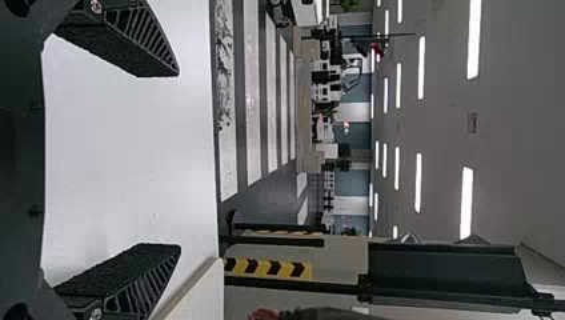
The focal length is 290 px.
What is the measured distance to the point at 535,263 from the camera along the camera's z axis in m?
2.274

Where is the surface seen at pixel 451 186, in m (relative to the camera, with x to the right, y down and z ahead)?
(2.489, 0.414, 4.369)

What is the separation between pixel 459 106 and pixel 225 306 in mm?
3952

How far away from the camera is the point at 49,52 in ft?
0.895

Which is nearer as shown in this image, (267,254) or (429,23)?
(267,254)

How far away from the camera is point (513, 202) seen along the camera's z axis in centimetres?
279.9

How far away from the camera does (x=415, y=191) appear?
6.467 meters

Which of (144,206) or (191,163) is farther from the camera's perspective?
(191,163)

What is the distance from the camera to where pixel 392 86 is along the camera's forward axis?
9.371 m

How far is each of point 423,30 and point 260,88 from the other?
4.148m

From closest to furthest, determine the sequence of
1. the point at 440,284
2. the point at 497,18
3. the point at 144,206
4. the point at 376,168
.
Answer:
the point at 144,206 < the point at 440,284 < the point at 497,18 < the point at 376,168

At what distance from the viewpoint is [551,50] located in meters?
2.342

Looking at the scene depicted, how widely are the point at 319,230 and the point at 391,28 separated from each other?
8595 millimetres

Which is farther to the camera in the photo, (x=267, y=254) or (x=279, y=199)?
(x=279, y=199)

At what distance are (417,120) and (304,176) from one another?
3221 mm

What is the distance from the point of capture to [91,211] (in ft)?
1.035

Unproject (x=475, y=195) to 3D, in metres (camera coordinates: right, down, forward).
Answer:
(2.344, 0.457, 3.582)

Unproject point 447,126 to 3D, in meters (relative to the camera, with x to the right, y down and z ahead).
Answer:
(2.535, -0.519, 4.561)

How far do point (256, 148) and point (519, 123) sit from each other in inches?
106.91

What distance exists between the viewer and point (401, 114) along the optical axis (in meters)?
7.884

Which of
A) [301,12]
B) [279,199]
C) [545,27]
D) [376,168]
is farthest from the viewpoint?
[376,168]

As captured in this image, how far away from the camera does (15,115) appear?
96mm

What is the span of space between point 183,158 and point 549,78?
3.044m
